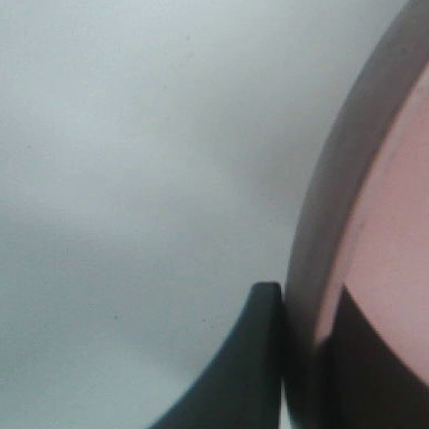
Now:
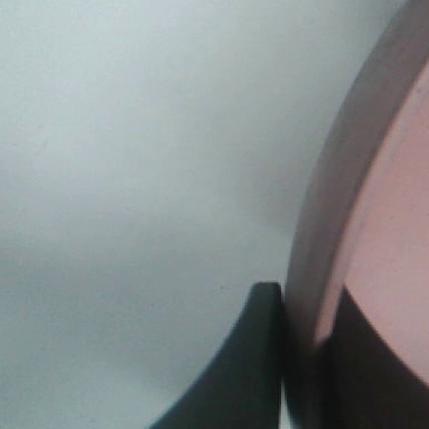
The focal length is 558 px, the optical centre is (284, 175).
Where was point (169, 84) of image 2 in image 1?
[308, 9]
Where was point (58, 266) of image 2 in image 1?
[201, 179]
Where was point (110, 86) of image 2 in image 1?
[255, 8]
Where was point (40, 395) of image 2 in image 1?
[176, 302]
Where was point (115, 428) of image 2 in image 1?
hidden
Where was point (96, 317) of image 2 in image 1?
[228, 233]
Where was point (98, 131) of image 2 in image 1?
[242, 52]
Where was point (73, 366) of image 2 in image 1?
[205, 278]
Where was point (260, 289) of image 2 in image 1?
on the gripper
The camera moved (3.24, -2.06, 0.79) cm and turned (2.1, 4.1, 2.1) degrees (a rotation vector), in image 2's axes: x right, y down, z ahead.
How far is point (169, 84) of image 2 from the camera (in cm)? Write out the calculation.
Match in image 1: (308, 9)
Lens distortion: small
With the camera's turn undone = (308, 9) rotated by (-2.1, -4.1, -2.1) degrees = (262, 31)
Shift in x = 262 - 169 = 93 px
Pixels from centre = 262 - 284 = -22 px
Depth = (focal length * move right - pixels from centre * move ahead) / shift = (558 * 3.24 - (-22) * 0.79) / 93 = (1807.92 - (-17.38)) / 93 = 1825.3 / 93 = 19.6 cm
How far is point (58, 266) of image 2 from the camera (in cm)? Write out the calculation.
Match in image 1: (201, 179)
Lens distortion: small
With the camera's turn undone = (201, 179) rotated by (-2.1, -4.1, -2.1) degrees = (160, 203)
Shift in x = 160 - 58 = 102 px
Pixels from centre = 160 - 284 = -124 px
Depth = (focal length * move right - pixels from centre * move ahead) / shift = (558 * 3.24 - (-124) * 0.79) / 102 = (1807.92 - (-97.96)) / 102 = 1905.88 / 102 = 18.7 cm
